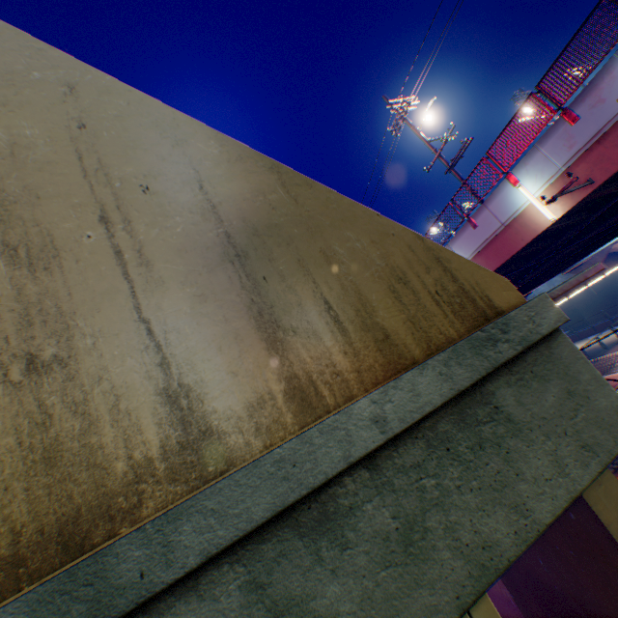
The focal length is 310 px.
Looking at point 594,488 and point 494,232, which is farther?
point 494,232

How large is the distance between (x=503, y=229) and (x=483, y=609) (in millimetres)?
15089

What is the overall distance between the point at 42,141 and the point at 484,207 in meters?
15.4

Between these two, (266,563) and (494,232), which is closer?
(266,563)

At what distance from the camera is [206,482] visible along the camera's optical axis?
3.72 feet

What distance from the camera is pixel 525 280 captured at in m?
16.4

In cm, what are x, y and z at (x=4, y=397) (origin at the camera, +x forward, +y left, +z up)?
(115, 113, -33)

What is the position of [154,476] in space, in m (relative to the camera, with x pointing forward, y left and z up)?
(1.12, 0.56, -0.61)

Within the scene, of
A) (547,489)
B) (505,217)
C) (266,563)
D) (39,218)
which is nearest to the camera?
(266,563)

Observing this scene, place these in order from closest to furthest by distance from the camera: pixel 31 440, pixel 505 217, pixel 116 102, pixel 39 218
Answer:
pixel 31 440
pixel 39 218
pixel 116 102
pixel 505 217

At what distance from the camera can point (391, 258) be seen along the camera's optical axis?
1763mm

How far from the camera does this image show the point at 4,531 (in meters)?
0.99

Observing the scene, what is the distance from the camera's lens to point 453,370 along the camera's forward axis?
4.53ft

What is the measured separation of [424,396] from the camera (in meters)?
1.30

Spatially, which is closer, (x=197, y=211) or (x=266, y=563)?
(x=266, y=563)

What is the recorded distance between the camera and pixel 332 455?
1.14 metres

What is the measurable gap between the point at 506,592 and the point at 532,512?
2.57 m

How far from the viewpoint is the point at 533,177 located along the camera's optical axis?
37.8 feet

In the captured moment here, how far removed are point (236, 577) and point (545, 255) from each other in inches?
752

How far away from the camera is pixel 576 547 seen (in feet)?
5.55

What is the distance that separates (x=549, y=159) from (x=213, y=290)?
14.0 metres

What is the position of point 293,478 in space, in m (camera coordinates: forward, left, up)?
(1.09, 0.06, -0.60)

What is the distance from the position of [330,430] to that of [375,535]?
39 centimetres
